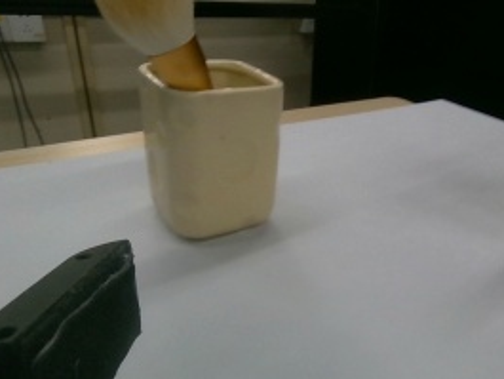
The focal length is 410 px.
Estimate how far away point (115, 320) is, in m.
0.08
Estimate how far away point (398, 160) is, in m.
0.46
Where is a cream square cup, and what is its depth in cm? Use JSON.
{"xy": [210, 128], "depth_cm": 25.5}
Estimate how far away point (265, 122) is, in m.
0.28
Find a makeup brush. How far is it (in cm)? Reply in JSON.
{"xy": [155, 23], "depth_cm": 20.6}
